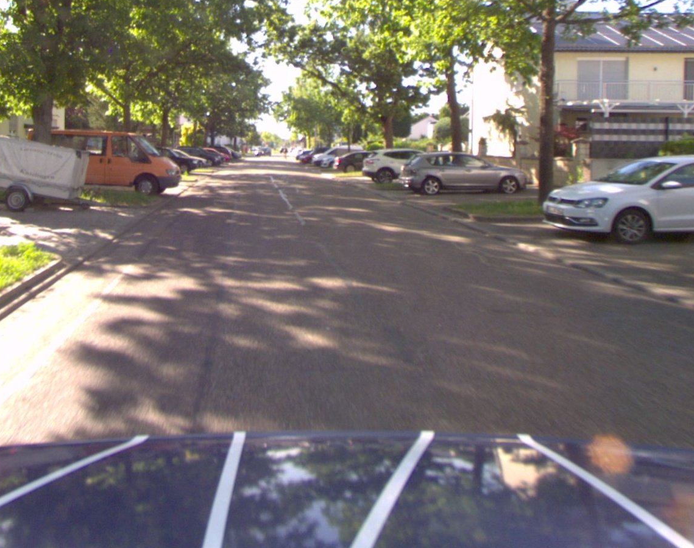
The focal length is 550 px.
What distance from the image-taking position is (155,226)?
1146cm

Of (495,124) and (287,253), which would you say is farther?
(495,124)

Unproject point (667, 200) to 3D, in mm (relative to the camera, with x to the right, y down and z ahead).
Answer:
(5085, -1310, 10218)

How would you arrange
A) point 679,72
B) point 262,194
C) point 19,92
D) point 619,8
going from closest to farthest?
point 619,8
point 19,92
point 262,194
point 679,72

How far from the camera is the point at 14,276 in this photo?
5967 mm

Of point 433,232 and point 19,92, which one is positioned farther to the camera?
point 19,92

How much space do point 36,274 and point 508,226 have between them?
9.60 metres

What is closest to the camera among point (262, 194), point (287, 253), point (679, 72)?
point (287, 253)

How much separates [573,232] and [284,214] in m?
6.46

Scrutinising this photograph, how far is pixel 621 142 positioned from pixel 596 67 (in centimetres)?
998

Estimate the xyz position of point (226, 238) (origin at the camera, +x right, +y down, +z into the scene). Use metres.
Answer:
(-2.32, -0.64, 10.33)

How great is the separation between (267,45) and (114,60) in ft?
52.9

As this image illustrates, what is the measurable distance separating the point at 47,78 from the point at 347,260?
408 inches

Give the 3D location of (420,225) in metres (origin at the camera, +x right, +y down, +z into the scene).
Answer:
(1.54, -1.13, 13.13)

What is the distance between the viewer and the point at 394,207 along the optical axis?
16939 mm

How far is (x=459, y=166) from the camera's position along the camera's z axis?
64.6 ft

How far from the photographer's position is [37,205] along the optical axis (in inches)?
496

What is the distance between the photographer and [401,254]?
944 cm

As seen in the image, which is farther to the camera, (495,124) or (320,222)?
(495,124)

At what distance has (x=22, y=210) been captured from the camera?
11.4 meters

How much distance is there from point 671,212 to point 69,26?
1315 centimetres

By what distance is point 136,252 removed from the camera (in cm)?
868

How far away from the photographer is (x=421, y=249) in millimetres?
10008
